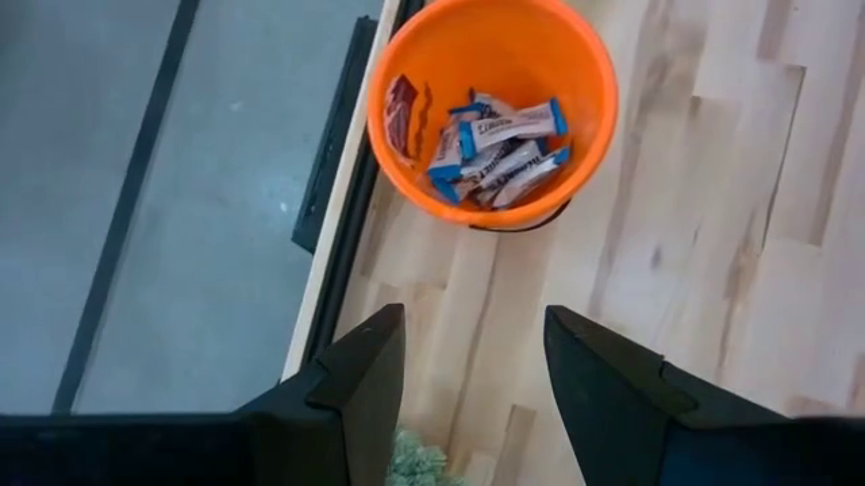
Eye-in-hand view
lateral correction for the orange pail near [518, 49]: right
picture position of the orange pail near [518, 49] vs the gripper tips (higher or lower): higher
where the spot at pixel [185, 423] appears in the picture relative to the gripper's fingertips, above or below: below
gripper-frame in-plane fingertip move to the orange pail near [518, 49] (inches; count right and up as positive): 2.1, 3.4
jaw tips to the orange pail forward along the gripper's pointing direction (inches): 11.2
